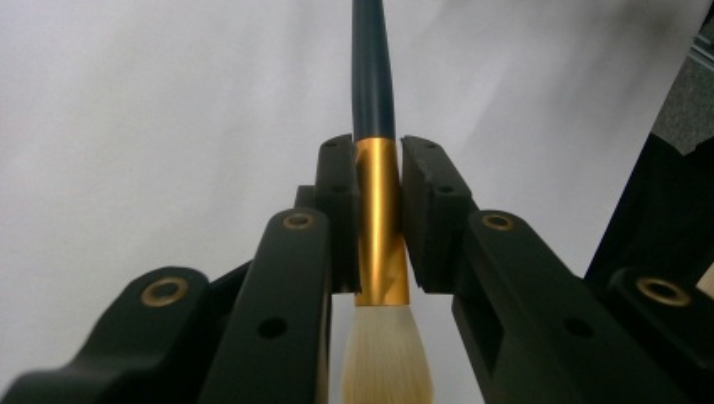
Q1. depth check: the brush seen at (372, 76) vs the spot at (568, 142), which is farther
Reply in plain English.
A1. The spot at (568, 142), it's more distant.

Q2. depth check: the spot at (580, 241) vs the spot at (125, 270), which is farther
Reply in plain English.
A2. The spot at (580, 241), it's more distant.

Q3. depth check: the spot at (438, 268) vs the spot at (622, 224), which is farther
Reply in plain English.
A3. The spot at (622, 224), it's more distant.

Q4. depth check: the spot at (596, 209) vs the spot at (96, 270), which is farther
Reply in plain English.
A4. The spot at (596, 209), it's more distant.

